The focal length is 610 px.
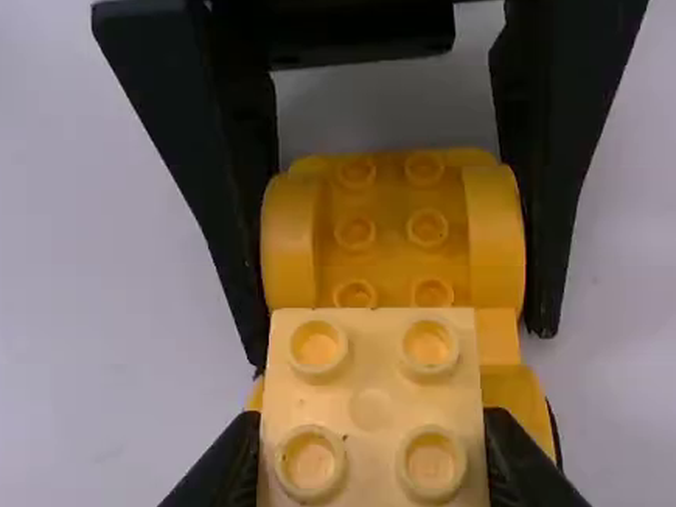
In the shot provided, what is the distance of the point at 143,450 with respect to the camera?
5.70 inches

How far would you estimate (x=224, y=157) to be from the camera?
114 mm

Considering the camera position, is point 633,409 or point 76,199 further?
point 76,199

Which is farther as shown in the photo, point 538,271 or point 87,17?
point 87,17

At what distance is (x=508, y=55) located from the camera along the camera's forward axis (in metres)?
0.128

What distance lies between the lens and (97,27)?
0.101 meters

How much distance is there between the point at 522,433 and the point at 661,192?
0.104 m

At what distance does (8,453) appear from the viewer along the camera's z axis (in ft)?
0.488

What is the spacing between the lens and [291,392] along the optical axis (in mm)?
92

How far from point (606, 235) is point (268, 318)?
8.8cm

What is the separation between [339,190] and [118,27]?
5.0cm

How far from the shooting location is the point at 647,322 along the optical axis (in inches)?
5.56

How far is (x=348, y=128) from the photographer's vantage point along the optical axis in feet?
0.585

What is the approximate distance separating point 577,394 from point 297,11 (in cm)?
10.4

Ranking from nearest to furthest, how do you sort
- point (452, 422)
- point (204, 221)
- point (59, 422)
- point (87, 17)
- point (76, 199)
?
point (452, 422) → point (204, 221) → point (59, 422) → point (76, 199) → point (87, 17)

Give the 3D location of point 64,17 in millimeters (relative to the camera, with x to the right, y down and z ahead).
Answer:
(-97, -83, 216)

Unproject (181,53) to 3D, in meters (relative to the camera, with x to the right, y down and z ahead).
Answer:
(-0.026, -0.034, 0.103)

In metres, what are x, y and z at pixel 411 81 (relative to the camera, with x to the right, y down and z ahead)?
(0.022, -0.053, 0.183)

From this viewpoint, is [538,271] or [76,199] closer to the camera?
[538,271]

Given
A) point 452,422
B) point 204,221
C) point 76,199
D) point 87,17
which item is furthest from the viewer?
point 87,17

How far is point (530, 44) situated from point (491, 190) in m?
0.028

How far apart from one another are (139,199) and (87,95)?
47 millimetres

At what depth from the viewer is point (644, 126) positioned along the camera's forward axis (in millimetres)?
165
